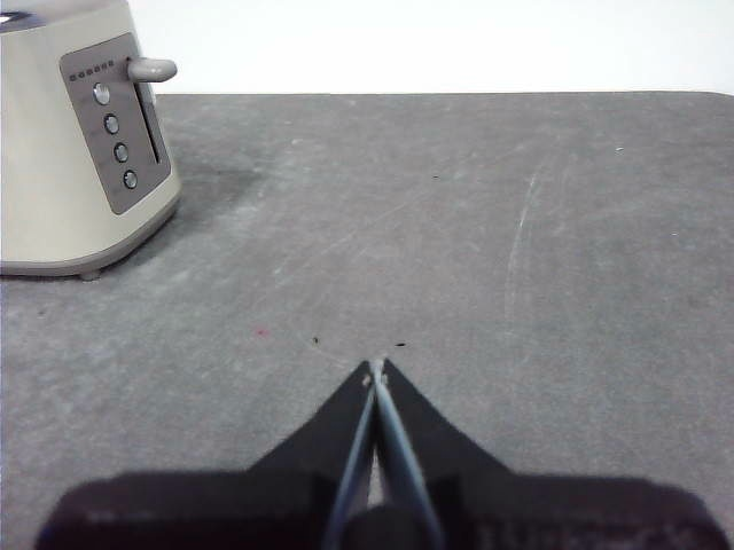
1. Depth of the spot at pixel <513, 354> from the viewer?
A) 0.159 metres
B) 0.045 metres
C) 0.298 metres
D) 0.085 metres
C
2. Would you say the spot at pixel <717, 20> sits under 1 metre away from the camera?
A) Yes
B) No
A
3. Answer this for the image: the spot at pixel <616, 148> closer to the camera than the spot at pixel <481, 470>?
A) No
B) Yes
A
